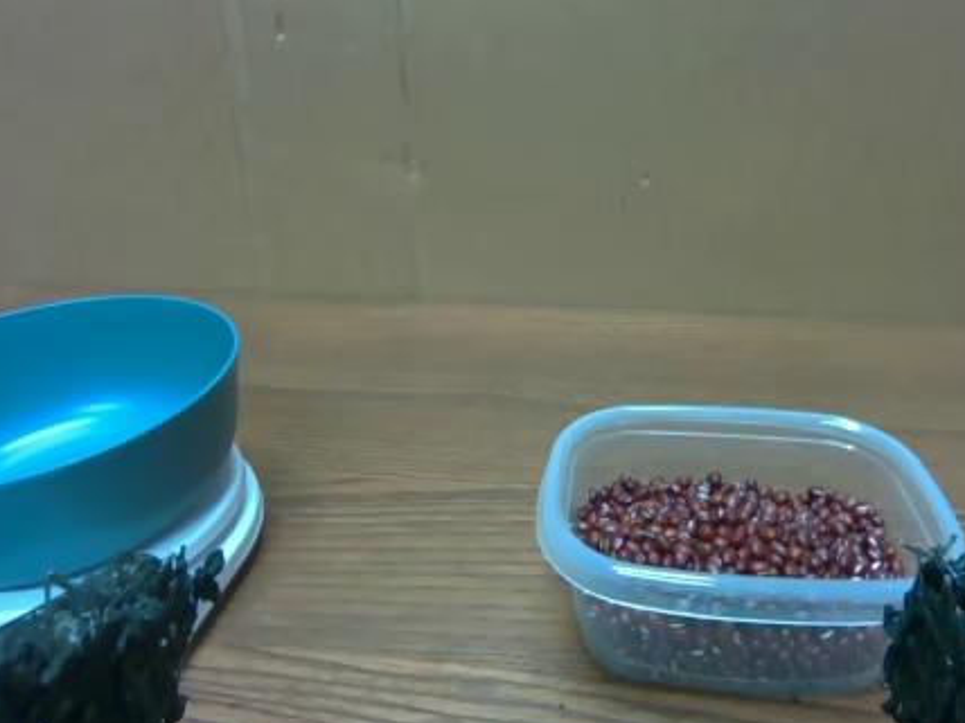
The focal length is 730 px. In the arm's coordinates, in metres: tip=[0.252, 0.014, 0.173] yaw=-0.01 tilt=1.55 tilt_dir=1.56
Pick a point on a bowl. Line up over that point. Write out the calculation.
Bowl: pixel (52, 433)
Where the gripper would land: below the image
Offset right in the image ≈ -0.260 m
Offset up in the image ≈ 0.243 m
Image right, in the arm's axes = (cos(yaw), sin(yaw)) = (cos(-0.01), sin(-0.01)) = (1.000, -0.010)
Image up, in the arm's axes = (-sin(yaw), cos(yaw)) = (0.010, 1.000)
Move = offset right × image right + offset up × image up = -0.260 × (1.000, -0.010) + 0.243 × (0.010, 1.000) = (-0.258, 0.246) m
Goal = tip + move = (0.252, 0.014) + (-0.258, 0.246) = (-0.006, 0.260) m
Distance to move = √((-0.258)² + 0.246²) = 0.356 m
Lined up before the move (within 0.02 m)? 0.356 ≥ 0.02, so no
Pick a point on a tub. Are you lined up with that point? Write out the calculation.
Tub: pixel (729, 643)
Where the gripper would land: below the image
Offset right in the image ≈ 0.065 m
Offset up in the image ≈ 0.118 m
Image right, in the arm's axes = (cos(yaw), sin(yaw)) = (cos(-0.01), sin(-0.01)) = (1.000, -0.010)
Image up, in the arm's axes = (-sin(yaw), cos(yaw)) = (0.010, 1.000)
Move = offset right × image right + offset up × image up = 0.065 × (1.000, -0.010) + 0.118 × (0.010, 1.000) = (0.066, 0.117) m
Goal = tip + move = (0.252, 0.014) + (0.066, 0.117) = (0.318, 0.131) m
Distance to move = √(0.066² + 0.117²) = 0.134 m
Lined up (within 0.02 m)? 0.134 ≥ 0.02, so no
